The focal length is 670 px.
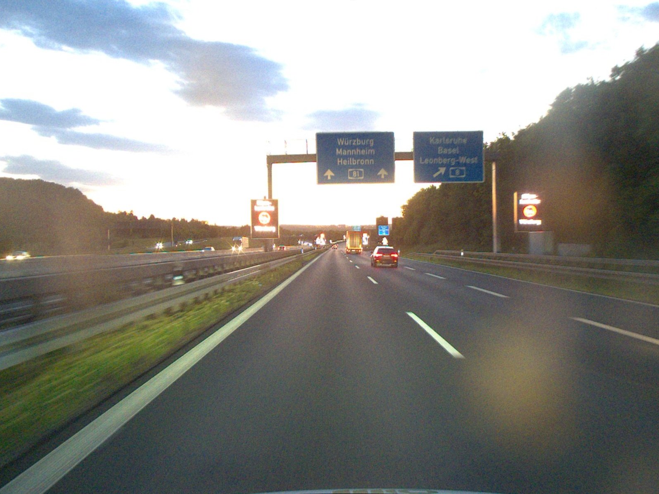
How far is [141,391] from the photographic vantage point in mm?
7048

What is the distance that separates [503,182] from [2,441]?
165ft

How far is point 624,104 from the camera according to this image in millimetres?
40443

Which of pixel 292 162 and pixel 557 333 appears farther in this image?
pixel 292 162

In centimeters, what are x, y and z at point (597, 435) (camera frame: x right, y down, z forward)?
(225, 151, 552)

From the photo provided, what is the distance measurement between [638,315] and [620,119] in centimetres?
2730

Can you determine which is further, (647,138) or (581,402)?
(647,138)

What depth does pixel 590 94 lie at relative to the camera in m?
50.4

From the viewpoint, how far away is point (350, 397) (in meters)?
6.77

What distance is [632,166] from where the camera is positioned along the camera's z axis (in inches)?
1420

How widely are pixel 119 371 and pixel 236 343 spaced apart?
2.43 meters

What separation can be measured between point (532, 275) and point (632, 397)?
2748 centimetres

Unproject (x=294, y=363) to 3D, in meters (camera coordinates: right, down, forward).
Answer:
(-0.46, 1.45, 8.71)

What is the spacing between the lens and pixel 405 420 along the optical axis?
19.3 ft

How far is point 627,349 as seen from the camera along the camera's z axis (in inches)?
396

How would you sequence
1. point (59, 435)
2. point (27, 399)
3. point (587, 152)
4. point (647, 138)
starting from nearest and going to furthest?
1. point (59, 435)
2. point (27, 399)
3. point (647, 138)
4. point (587, 152)

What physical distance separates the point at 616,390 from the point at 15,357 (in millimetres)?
6023

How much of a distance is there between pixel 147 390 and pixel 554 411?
4125 millimetres

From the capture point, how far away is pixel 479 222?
64819mm

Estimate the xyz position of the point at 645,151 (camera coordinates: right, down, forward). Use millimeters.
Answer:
(18460, -5312, 38254)

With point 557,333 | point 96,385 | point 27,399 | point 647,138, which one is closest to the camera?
point 27,399

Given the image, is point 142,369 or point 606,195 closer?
point 142,369

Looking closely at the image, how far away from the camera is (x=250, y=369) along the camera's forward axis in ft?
27.3
